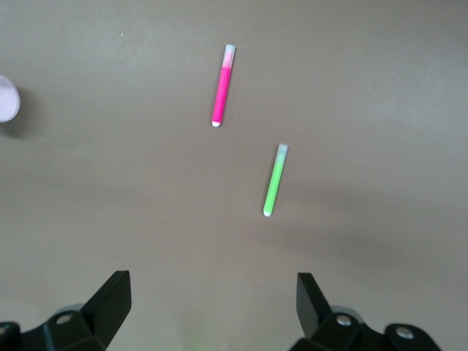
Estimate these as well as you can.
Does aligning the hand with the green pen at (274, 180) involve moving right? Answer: yes
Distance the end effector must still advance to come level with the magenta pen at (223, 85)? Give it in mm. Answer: About 335 mm, forward only.
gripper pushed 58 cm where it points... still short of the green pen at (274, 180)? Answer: no
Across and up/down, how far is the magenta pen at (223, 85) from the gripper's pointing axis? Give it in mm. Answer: Shift 7 mm left and 175 mm up.
